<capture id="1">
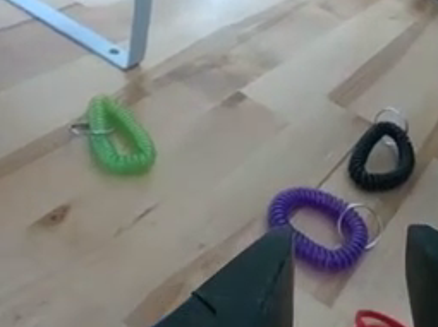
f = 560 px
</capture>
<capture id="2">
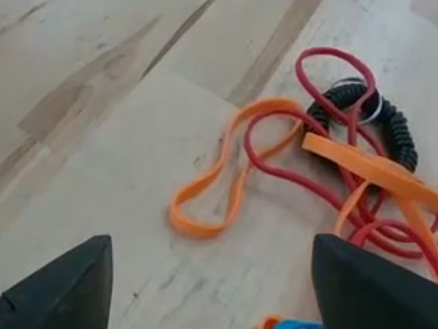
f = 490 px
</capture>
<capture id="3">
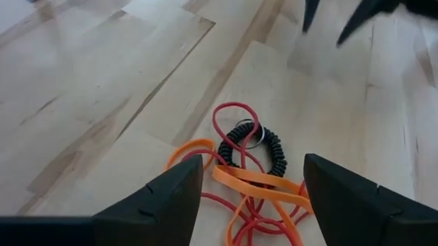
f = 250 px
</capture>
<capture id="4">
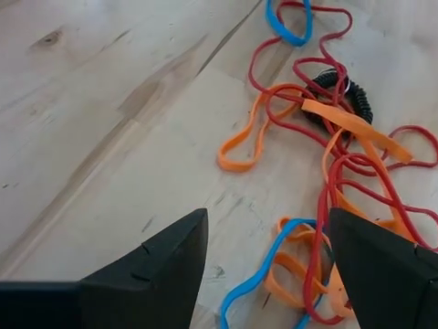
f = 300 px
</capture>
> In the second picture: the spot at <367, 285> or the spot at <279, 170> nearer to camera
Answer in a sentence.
The spot at <367, 285> is closest.
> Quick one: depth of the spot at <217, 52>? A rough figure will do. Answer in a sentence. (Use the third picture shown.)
The camera is 0.25 metres from the spot at <217, 52>.
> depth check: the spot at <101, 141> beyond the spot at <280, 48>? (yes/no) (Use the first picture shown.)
no
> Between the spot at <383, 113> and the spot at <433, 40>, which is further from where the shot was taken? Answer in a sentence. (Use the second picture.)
The spot at <433, 40> lies farther out.
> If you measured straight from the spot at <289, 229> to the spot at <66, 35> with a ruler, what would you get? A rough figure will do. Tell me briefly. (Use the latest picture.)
approx 0.18 metres
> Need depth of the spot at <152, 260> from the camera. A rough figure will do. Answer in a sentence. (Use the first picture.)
It's 0.26 metres away.
